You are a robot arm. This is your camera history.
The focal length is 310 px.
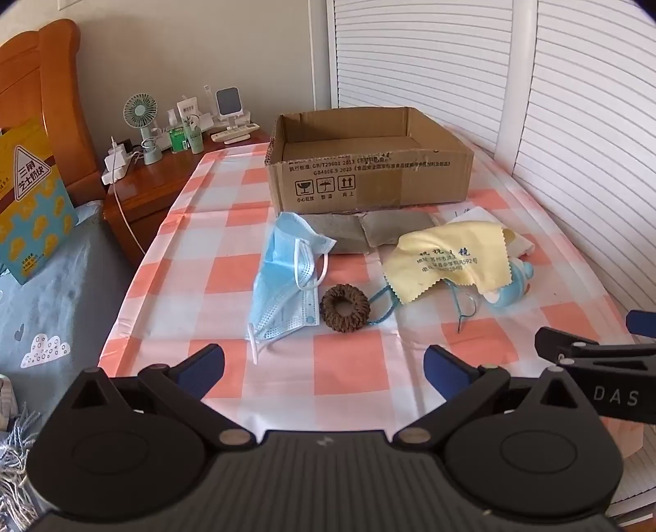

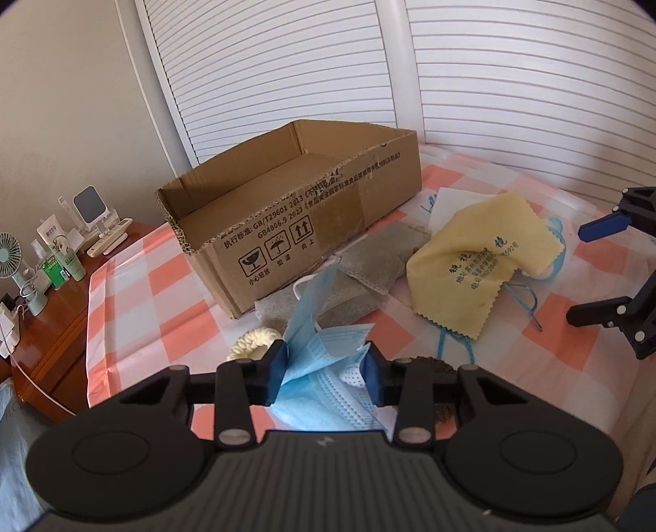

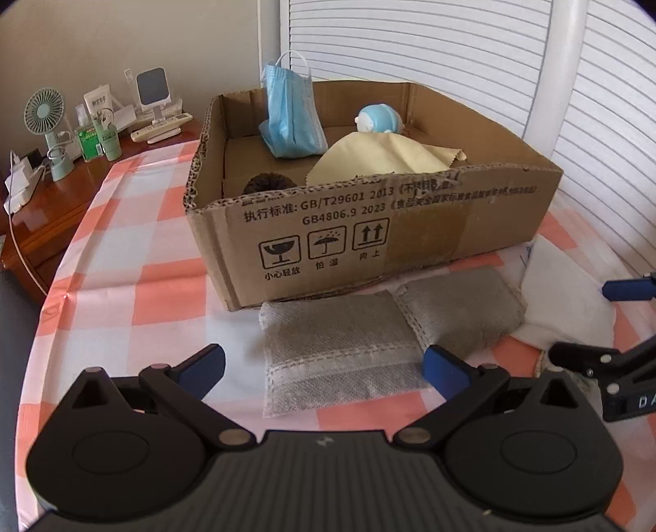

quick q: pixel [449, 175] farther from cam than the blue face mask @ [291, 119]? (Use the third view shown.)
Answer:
No
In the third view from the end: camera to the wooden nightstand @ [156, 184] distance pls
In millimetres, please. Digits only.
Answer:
618
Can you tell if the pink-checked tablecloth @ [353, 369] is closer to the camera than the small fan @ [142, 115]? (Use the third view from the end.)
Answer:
Yes
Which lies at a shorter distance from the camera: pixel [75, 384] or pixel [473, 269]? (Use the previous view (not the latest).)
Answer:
pixel [473, 269]
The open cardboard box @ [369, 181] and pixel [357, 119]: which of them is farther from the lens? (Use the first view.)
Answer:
pixel [357, 119]
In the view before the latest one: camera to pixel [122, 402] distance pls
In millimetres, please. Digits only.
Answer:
66
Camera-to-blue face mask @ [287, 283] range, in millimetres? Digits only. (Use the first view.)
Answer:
275
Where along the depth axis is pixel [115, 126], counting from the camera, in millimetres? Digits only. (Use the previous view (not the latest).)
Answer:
694
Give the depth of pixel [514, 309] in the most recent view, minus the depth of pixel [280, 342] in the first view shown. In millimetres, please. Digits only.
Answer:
-76
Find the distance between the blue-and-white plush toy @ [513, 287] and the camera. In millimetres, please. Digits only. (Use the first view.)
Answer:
227
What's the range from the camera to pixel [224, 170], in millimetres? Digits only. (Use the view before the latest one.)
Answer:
420
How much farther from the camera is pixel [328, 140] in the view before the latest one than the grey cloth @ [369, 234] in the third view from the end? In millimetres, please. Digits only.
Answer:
89
